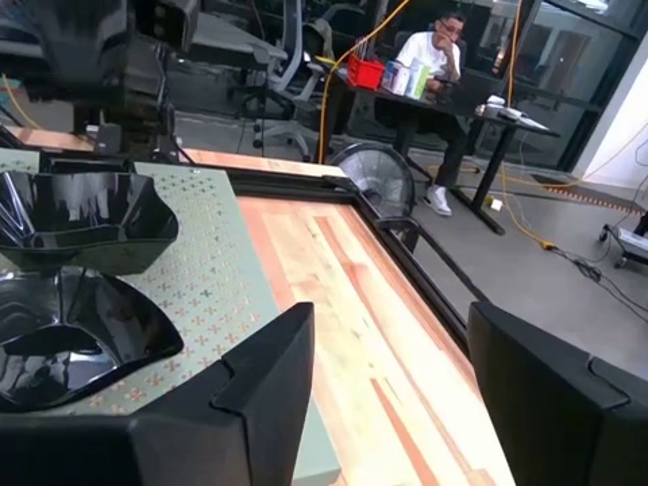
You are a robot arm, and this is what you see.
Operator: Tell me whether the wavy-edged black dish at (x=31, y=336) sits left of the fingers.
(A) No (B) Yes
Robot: B
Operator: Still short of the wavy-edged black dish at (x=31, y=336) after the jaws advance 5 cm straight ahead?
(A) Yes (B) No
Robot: A
